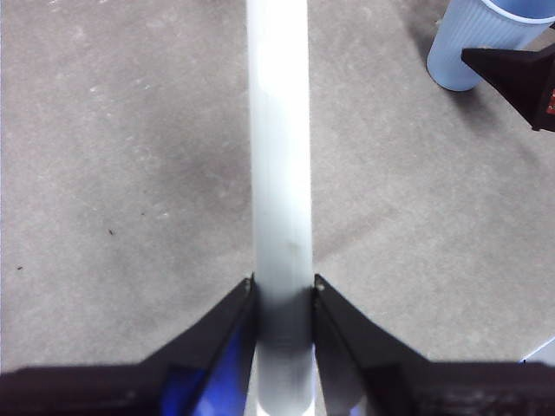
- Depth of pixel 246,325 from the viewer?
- Its depth is about 108 millimetres.
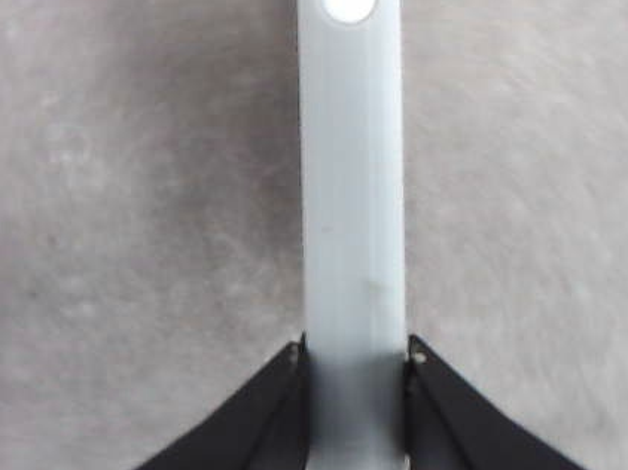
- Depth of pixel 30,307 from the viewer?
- Its depth is about 239 millimetres.
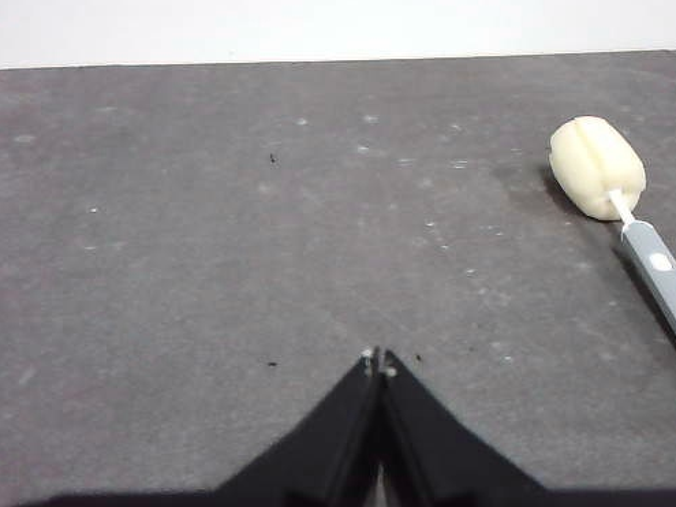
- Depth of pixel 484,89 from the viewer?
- Its depth is about 653 millimetres.
